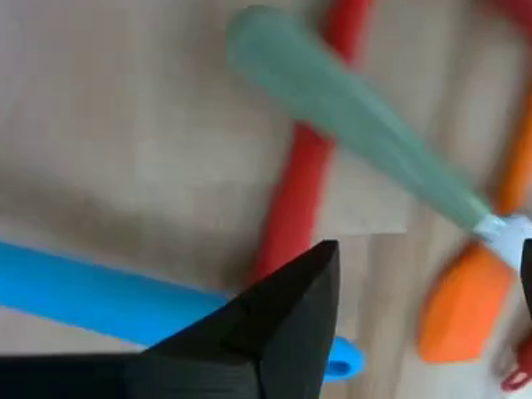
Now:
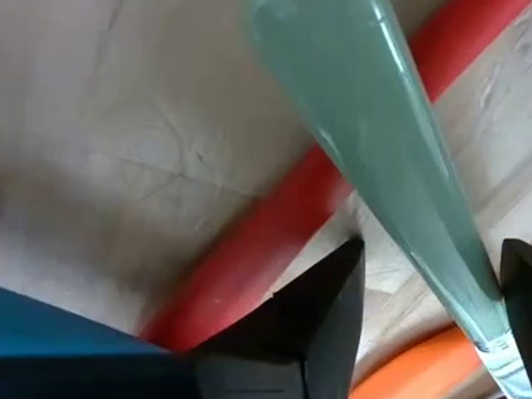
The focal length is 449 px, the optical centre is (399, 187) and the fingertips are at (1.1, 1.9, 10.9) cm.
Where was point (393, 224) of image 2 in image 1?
[387, 167]
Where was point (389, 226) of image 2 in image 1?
[384, 168]
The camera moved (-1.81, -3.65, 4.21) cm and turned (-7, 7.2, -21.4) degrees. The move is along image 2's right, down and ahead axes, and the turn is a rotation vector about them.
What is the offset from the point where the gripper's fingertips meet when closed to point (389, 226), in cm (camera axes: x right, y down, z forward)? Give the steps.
In image 1: (384, 168)
Lens distortion: small
Without the rotation = (384, 168) rotated by (7, -7.2, 21.4) degrees = (346, 98)
Parallax in y = 98 - 226 = -128 px
Pixels from centre = 98 - 187 = -89 px
Depth = (focal length · move down - pixels from centre · move ahead) / parallax = (449 · (-3.65) - (-89) · 4.21) / (-128) = (-1638.85 - (-374.69)) / (-128) = -1264.16 / (-128) = 9.9 cm
Right of the camera = (x - centre x) · depth / focal length = (389 - 399) · 9.9 / 449 = -0.2 cm
Down from the camera = (y - centre y) · depth / focal length = (226 - 187) · 9.9 / 449 = 0.9 cm
Offset = (right, down, depth) - fingertips = (-0.2, 0.9, 9.9) - (1.1, 1.9, 10.9) = (-1.3, -1.0, -1.0) cm
Would the fingertips close on that exact spot? maybe
